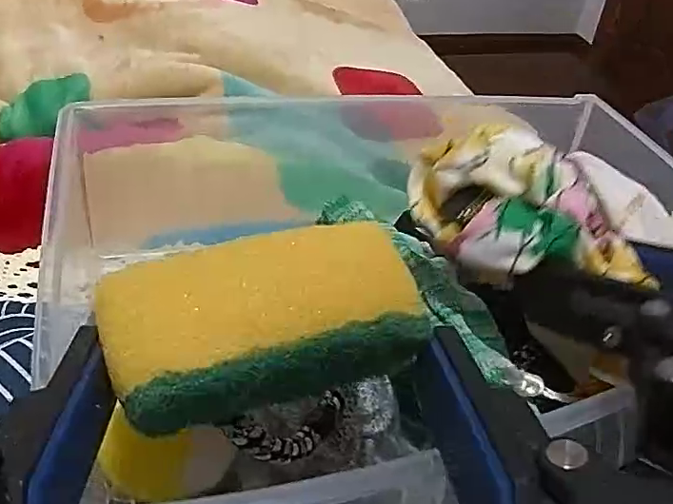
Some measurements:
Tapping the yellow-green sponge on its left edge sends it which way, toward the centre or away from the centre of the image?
toward the centre
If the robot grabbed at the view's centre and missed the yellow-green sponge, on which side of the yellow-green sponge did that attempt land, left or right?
right
